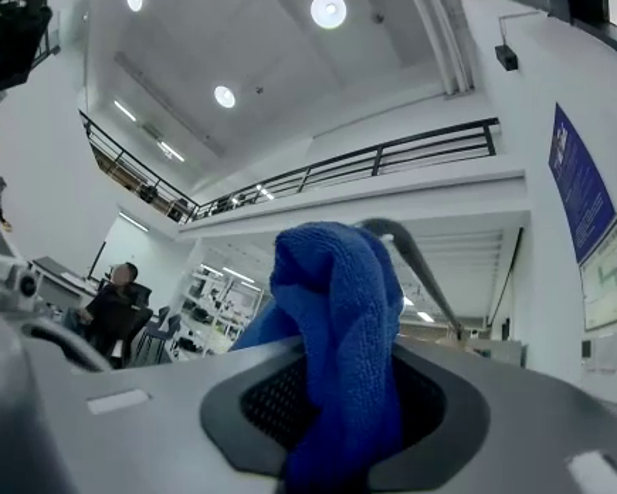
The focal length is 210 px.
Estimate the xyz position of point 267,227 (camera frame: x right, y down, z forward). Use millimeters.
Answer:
(-567, -257, 2968)

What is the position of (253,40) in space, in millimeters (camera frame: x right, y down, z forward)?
(-1258, -3815, 3073)

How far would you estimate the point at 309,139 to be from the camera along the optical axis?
4197 millimetres

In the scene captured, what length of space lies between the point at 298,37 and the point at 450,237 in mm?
4153

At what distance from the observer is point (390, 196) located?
69.40 inches

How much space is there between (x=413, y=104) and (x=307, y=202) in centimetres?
239.1

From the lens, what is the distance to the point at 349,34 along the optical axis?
103.31 inches

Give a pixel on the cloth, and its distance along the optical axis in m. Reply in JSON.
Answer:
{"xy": [341, 324], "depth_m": 0.069}

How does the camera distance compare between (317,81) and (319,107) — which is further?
(319,107)

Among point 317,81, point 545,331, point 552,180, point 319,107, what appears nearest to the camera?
point 552,180

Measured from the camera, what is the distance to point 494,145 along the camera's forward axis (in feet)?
4.854

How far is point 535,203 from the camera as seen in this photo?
791 mm

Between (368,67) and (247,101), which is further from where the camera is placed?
(247,101)

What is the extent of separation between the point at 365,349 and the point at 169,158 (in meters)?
8.722

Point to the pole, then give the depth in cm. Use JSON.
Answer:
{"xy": [419, 261], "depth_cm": 25.3}

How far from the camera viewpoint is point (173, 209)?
6308 mm

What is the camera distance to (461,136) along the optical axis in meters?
1.734

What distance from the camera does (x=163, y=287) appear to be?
5362 millimetres

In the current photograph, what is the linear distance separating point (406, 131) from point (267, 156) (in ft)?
11.250
